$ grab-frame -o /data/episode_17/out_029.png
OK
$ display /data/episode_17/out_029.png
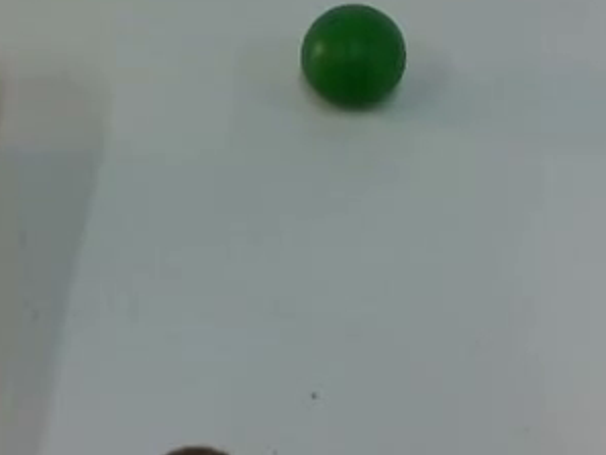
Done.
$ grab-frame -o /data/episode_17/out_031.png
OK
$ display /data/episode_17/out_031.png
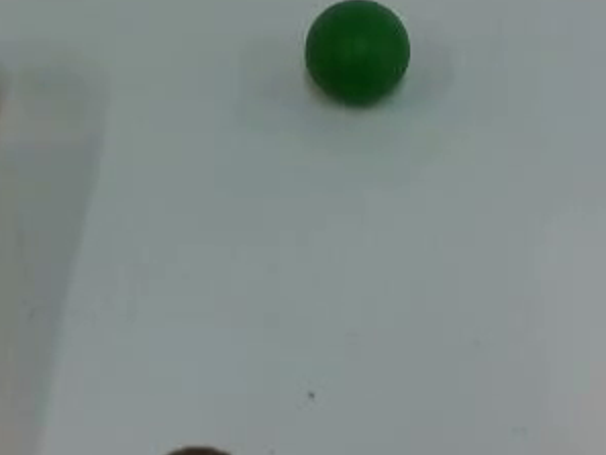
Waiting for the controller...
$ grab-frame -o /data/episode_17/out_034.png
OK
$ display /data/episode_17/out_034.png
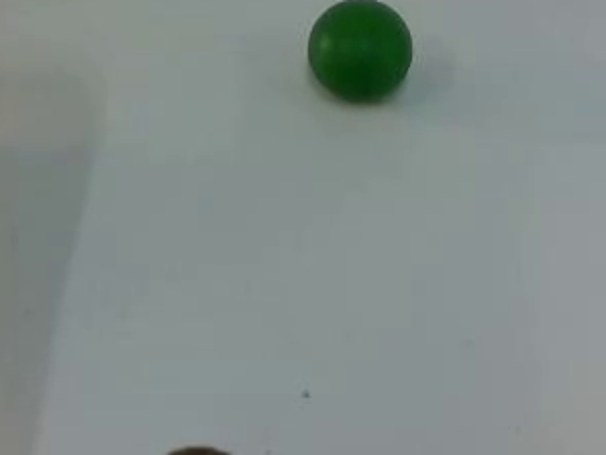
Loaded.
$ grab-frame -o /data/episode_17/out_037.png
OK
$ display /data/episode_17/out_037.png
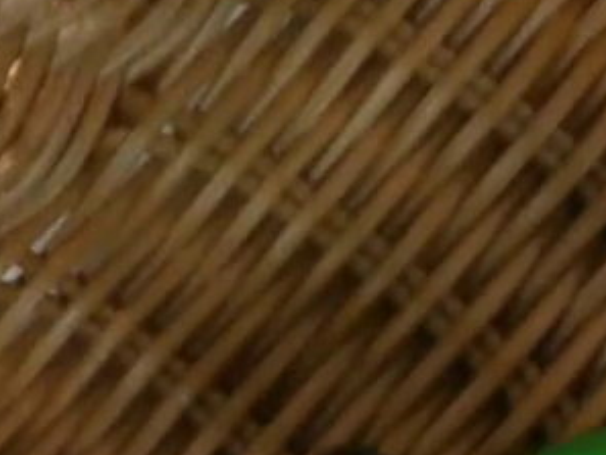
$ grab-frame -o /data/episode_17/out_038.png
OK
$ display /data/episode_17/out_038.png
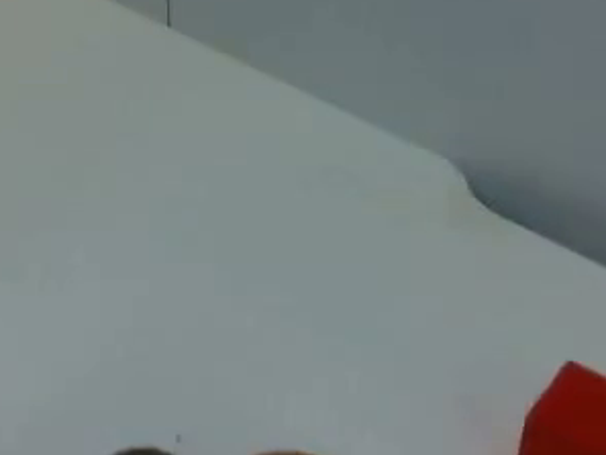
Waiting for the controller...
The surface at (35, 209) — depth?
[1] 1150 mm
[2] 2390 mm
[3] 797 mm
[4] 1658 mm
[3] 797 mm
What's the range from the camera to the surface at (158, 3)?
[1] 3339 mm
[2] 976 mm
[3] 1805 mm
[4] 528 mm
[2] 976 mm
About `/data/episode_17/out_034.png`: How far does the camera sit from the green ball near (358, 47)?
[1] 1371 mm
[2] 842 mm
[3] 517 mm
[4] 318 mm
[3] 517 mm
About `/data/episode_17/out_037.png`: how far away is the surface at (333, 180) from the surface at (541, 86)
27 mm
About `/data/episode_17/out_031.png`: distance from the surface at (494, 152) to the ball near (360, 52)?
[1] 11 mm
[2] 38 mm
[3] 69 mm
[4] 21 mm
[3] 69 mm
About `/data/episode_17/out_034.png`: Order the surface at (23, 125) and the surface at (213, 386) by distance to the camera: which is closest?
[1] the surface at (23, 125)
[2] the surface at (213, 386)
[2] the surface at (213, 386)
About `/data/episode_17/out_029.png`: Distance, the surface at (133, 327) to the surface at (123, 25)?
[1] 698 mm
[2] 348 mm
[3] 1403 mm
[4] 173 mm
[4] 173 mm
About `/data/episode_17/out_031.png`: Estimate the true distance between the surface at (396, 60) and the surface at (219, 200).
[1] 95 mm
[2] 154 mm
[1] 95 mm
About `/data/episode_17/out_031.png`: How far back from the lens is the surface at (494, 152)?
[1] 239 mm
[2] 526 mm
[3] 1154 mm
[2] 526 mm
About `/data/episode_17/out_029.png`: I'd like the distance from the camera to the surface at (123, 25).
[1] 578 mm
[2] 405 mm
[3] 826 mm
[1] 578 mm
